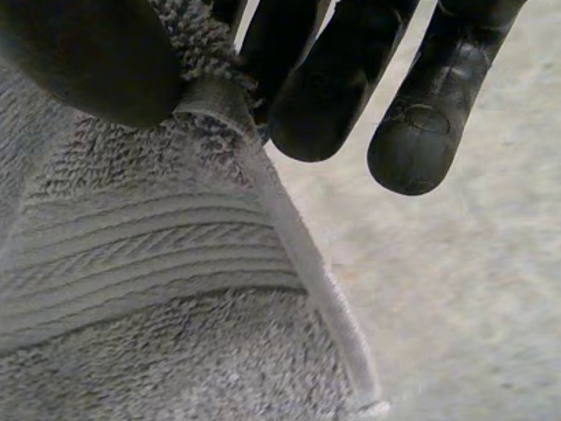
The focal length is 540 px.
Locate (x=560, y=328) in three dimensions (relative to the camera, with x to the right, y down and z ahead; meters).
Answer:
(0.325, 0.137, 0.655)

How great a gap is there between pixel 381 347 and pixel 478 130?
31.0cm

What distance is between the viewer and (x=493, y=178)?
0.649 metres

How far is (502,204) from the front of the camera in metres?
0.651

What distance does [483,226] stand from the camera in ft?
2.178

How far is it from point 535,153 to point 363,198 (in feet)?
0.675

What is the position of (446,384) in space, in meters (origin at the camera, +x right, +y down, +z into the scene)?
(0.213, 0.225, 0.719)

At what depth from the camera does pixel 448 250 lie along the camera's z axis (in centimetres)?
68.6

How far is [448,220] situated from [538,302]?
0.138 m

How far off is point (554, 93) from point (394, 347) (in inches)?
14.51

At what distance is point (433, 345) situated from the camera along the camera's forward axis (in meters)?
0.716

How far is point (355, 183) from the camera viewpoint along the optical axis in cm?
71.4

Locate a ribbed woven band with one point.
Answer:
[136,252]

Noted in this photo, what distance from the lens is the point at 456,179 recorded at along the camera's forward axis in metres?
0.665

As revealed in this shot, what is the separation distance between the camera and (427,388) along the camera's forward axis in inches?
28.76
